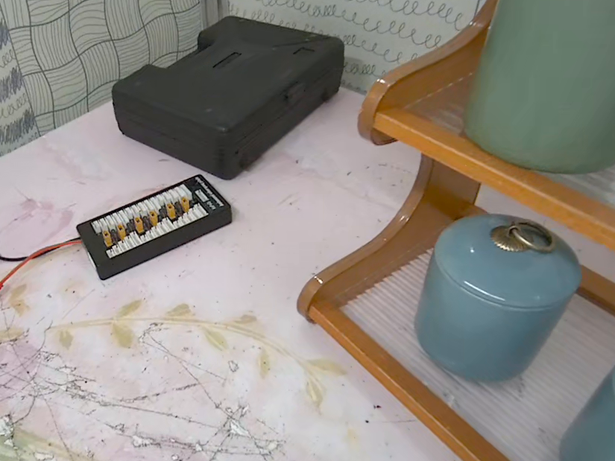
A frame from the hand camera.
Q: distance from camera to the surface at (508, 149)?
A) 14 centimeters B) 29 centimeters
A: B
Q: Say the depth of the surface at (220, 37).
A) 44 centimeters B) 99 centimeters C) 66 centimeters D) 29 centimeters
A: C
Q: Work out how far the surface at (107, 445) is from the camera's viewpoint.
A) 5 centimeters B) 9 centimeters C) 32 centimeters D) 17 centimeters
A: C
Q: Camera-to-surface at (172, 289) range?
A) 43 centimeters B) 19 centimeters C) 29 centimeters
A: A
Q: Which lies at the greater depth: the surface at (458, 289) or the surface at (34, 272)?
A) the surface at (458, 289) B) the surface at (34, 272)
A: B
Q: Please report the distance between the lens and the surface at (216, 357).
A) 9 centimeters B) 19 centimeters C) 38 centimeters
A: C
